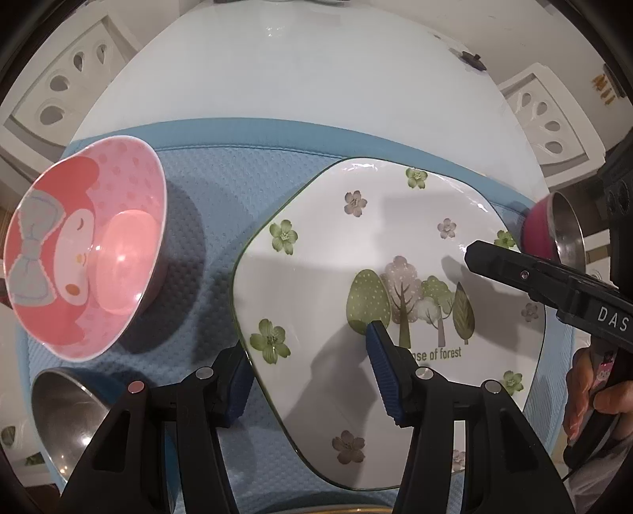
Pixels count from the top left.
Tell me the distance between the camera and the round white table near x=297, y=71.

0.212 m.

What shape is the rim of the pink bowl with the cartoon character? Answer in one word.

Round

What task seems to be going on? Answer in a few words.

Handling dishes on a table

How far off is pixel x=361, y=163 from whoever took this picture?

0.124 m.

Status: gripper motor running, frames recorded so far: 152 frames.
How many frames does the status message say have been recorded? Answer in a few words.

152 frames

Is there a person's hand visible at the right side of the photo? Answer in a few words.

Yes, a hand is visible.

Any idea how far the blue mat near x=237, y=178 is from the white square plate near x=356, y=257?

0.102 m.

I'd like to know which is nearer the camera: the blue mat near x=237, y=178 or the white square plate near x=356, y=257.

The white square plate.

